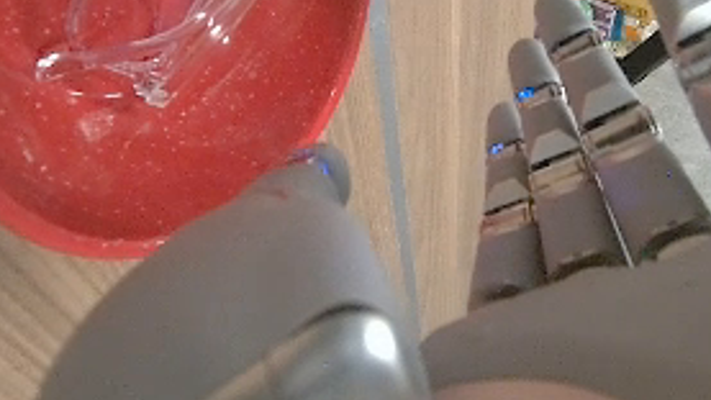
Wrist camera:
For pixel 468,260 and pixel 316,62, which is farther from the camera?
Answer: pixel 468,260
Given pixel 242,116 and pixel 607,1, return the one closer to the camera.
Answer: pixel 242,116
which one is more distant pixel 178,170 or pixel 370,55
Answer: pixel 370,55
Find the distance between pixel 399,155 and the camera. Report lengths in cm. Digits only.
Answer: 45.3
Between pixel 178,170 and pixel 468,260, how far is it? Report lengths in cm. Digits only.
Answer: 52.3
